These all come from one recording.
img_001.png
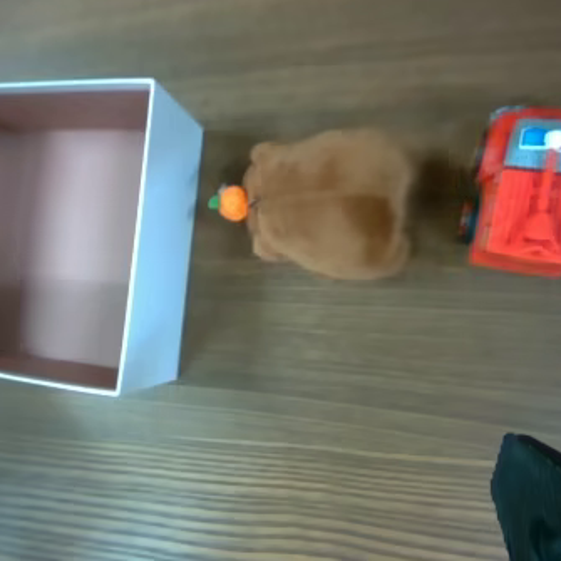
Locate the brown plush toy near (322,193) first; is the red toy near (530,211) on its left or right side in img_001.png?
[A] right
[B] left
A
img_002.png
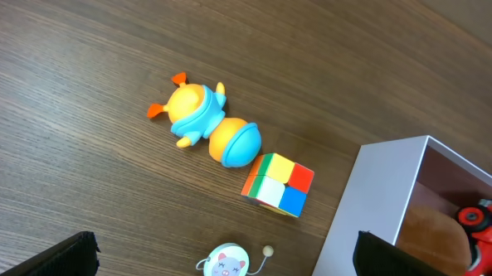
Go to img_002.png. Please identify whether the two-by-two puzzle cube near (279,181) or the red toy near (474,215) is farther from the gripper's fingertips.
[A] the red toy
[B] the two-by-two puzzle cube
A
